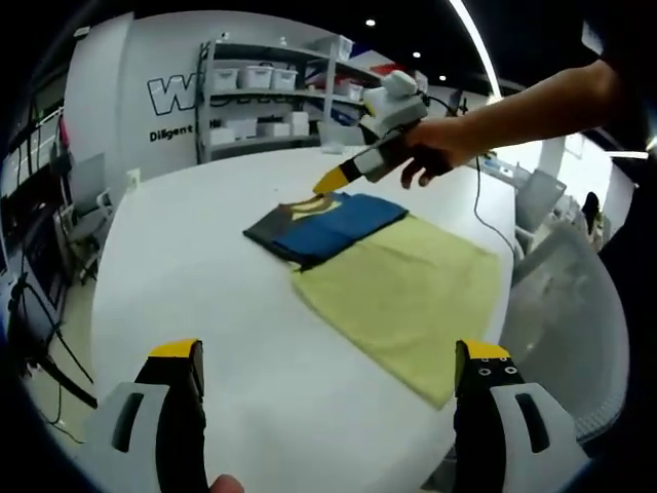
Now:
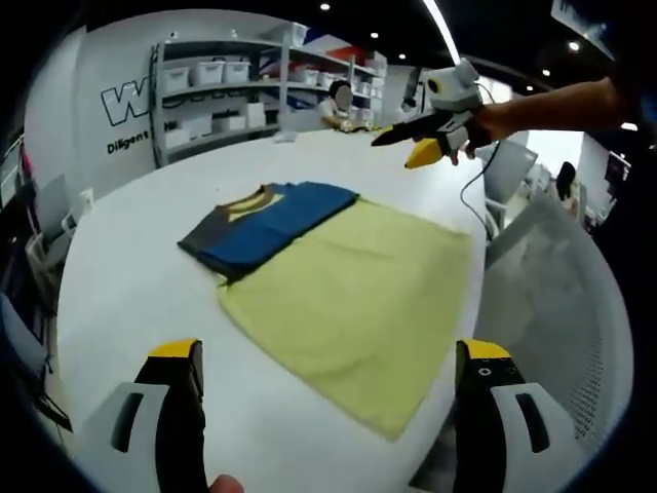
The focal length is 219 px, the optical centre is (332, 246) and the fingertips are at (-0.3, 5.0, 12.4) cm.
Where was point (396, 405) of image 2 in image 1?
[442, 381]
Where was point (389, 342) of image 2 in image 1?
[435, 332]
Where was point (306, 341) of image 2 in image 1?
[370, 323]
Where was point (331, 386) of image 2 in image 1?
[390, 361]
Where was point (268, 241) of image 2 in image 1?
[333, 241]
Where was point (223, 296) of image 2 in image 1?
[297, 280]
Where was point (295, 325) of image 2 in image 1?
[360, 310]
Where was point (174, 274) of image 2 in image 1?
[242, 258]
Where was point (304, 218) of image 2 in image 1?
[363, 225]
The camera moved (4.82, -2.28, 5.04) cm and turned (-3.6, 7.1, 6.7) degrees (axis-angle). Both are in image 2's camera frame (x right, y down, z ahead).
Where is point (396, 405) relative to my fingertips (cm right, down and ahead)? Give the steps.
Match in image 1: (442, 381)
Lens distortion: too large to triangulate
Depth ≈ 14.6 cm
Right of the camera ≈ 5.5 cm
Down from the camera ≈ 13.7 cm
From the fingertips = (right, down, depth) - fingertips = (5.5, 13.7, 14.6) - (-0.3, 5.0, 12.4) = (5.8, 8.7, 2.2) cm
Would the fingertips close on that exact spot? no
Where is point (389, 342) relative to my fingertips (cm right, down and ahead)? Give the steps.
Match in image 1: (435, 332)
Lens distortion: noticeable, but triangulation still works here
Corrected for the turn = (435, 332) rotated by (3.6, -7.1, -6.7) degrees = (410, 303)
Parallax in y = 303 - 342 = -39 px
Pixels from centre = 303 - 246 = 57 px
Depth = (focal length · move down - pixels from centre · move ahead) / parallax = (219 · (-2.28) - 57 · 5.04) / (-39) = (-499.32 - 287.28) / (-39) = -786.6 / (-39) = 20.2 cm
Right of the camera ≈ 5.8 cm
Down from the camera ≈ 9.8 cm
From the fingertips = (right, down, depth) - fingertips = (5.8, 9.8, 20.2) - (-0.3, 5.0, 12.4) = (6.1, 4.8, 7.8) cm
Would the fingertips close on that exact spot? no
